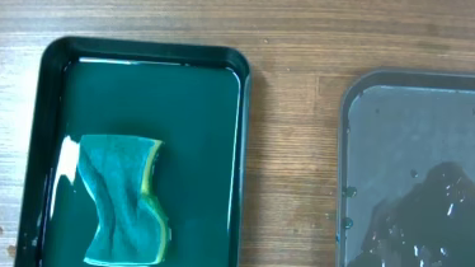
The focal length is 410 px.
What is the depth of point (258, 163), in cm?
39.6
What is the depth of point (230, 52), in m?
0.376
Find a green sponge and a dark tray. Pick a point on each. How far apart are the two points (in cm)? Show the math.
Green sponge: at (116, 158), depth ≈ 36.6 cm
Dark tray: at (158, 90), depth ≈ 40.0 cm
Offset across the image ≈ 7.2 cm
Depth offset = 40.0 − 36.6 = 3.4 cm
Total distance = √(offset across the image² + depth offset²) = √(7.2² + 3.4²) = 8.0 cm
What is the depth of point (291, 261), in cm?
38.5
